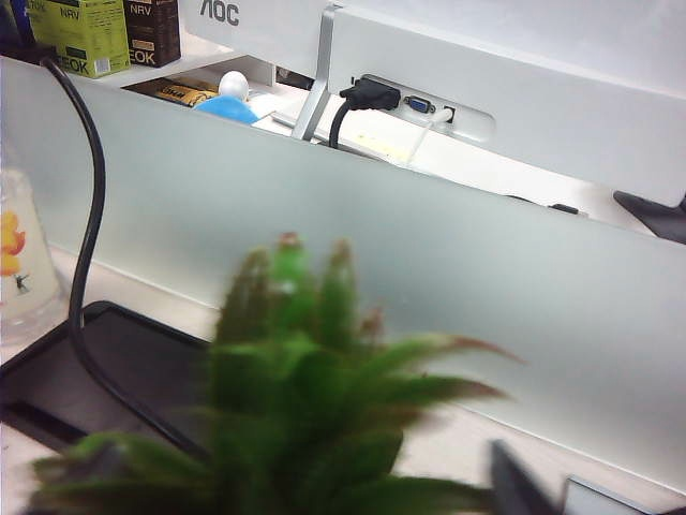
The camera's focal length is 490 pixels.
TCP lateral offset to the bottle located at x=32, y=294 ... 213 millimeters to the left
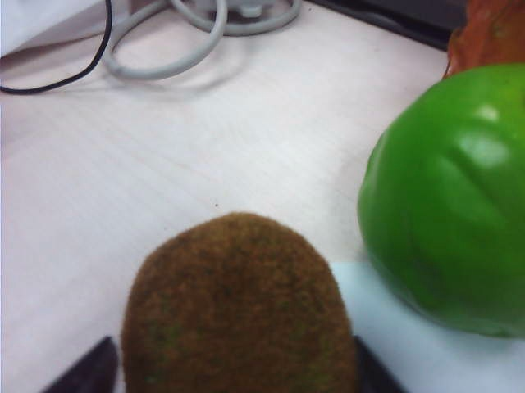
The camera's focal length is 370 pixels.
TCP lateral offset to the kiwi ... 2 millimeters to the right
